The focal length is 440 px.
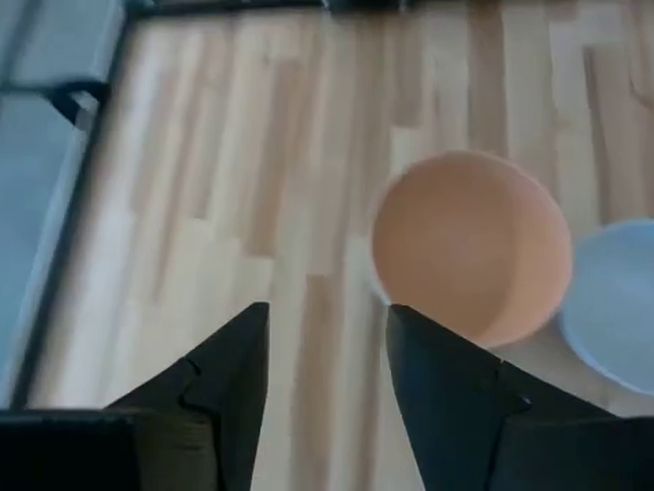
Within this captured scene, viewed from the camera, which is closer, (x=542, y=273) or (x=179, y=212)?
(x=542, y=273)

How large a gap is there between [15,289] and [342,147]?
1555mm

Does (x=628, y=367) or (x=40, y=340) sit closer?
(x=628, y=367)

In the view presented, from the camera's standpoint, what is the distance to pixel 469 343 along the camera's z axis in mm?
87

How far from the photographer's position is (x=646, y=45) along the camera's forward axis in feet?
1.812

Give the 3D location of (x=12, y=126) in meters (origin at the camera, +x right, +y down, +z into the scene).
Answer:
(-1.353, -0.514, 1.795)

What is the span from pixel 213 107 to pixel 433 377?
1.961 feet

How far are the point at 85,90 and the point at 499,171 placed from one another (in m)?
0.577

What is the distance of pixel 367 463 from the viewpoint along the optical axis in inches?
17.31

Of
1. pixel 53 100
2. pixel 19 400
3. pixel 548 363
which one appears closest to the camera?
pixel 548 363

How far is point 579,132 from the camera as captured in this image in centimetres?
52.6

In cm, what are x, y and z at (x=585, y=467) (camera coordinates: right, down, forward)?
(2.7, 2.3, 4.8)

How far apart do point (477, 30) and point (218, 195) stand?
0.402 metres

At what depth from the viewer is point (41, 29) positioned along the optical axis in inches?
77.50

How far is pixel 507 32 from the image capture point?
58.5 cm

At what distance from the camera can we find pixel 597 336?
0.415 meters

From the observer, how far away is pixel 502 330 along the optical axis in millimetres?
330

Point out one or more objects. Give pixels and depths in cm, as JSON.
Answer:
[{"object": "peach bowl", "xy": [473, 266], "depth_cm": 36.2}]
